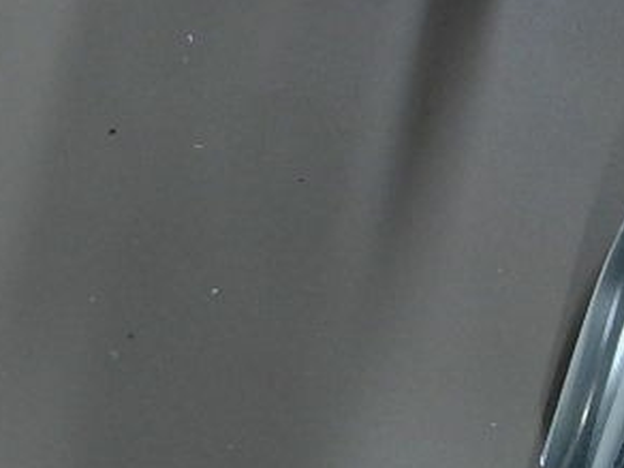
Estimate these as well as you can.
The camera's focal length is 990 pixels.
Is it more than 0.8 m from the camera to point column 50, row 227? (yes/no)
No
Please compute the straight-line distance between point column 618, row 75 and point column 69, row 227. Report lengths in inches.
They're about 8.1 in apart.
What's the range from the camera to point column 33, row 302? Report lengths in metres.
About 0.361 m from the camera.
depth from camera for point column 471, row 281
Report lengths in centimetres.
Approximately 35.0 cm.
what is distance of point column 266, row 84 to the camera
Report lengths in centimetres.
I'd estimate 36.1 cm.
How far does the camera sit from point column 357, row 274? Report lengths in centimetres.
Looks like 35.3 cm.
